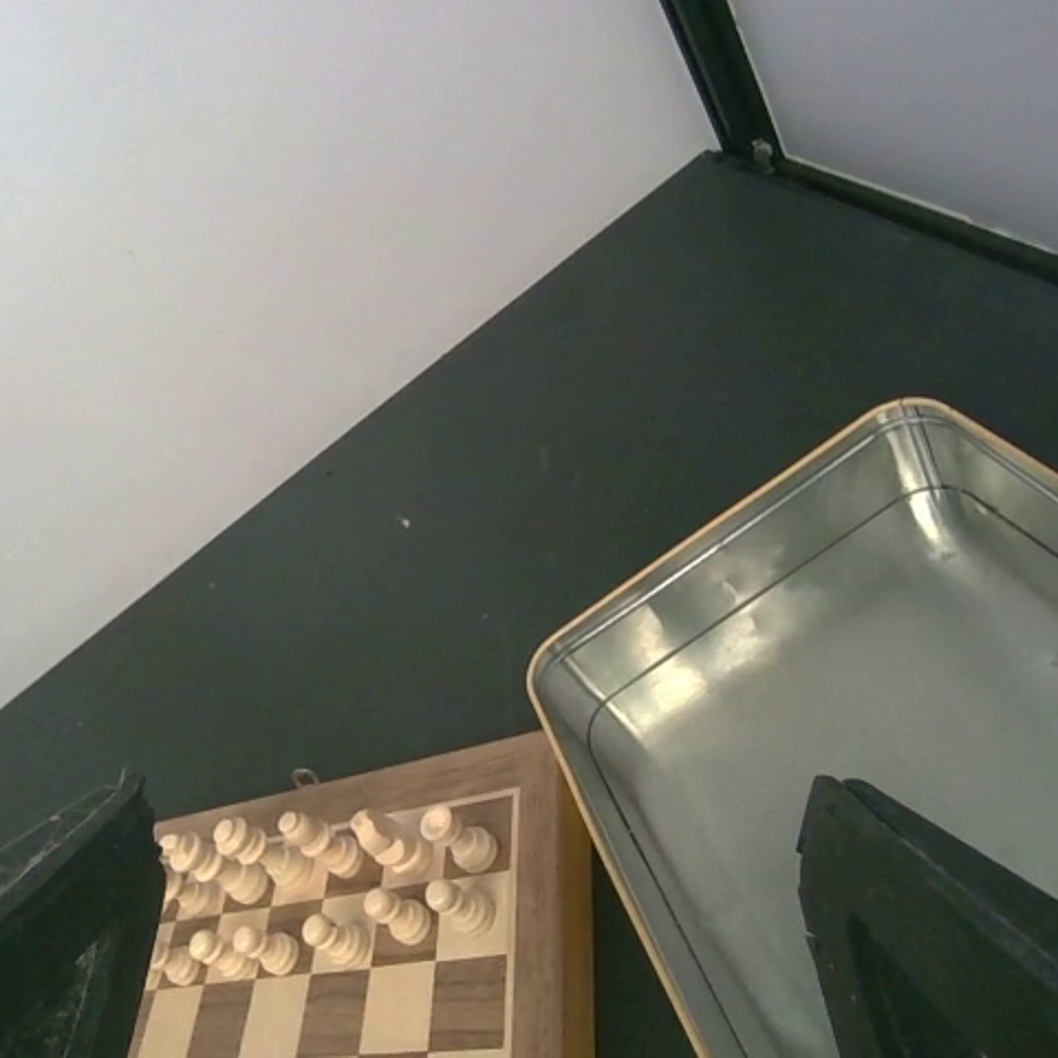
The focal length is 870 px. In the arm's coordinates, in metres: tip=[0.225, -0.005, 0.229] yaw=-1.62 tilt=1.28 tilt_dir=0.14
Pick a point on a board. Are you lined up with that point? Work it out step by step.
Board: pixel (499, 992)
Going straight down, the gripper lands: below the image
Gap right in the image ≈ -0.115 m
Gap up in the image ≈ 0.050 m
Image right, in the arm's axes = (cos(yaw), sin(yaw)) = (cos(-1.62), sin(-1.62)) = (-0.049, -0.999)
Image up, in the arm's axes = (-sin(yaw), cos(yaw)) = (0.999, -0.049)
Move = gap right × image right + gap up × image up = -0.115 × (-0.049, -0.999) + 0.050 × (0.999, -0.049) = (0.056, 0.112) m
Target = tip + move = (0.225, -0.005) + (0.056, 0.112) = (0.281, 0.107) m
Distance to move = √(0.056² + 0.112²) = 0.125 m
Lined up (within 0.02 m)? 0.125 ≥ 0.02, so no
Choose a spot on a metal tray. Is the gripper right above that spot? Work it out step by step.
Metal tray: pixel (920, 618)
Going straight down, the gripper lands: below the image
Gap right in the image ≈ 0.055 m
Gap up in the image ≈ 0.160 m
Image right, in the arm's axes = (cos(yaw), sin(yaw)) = (cos(-1.62), sin(-1.62)) = (-0.049, -0.999)
Image up, in the arm's axes = (-sin(yaw), cos(yaw)) = (0.999, -0.049)
Move = gap right × image right + gap up × image up = 0.055 × (-0.049, -0.999) + 0.160 × (0.999, -0.049) = (0.157, -0.063) m
Target = tip + move = (0.225, -0.005) + (0.157, -0.063) = (0.382, -0.068) m
Distance to move = √(0.157² + (-0.063)²) = 0.169 m
Lined up (within 0.02 m)? 0.169 ≥ 0.02, so no
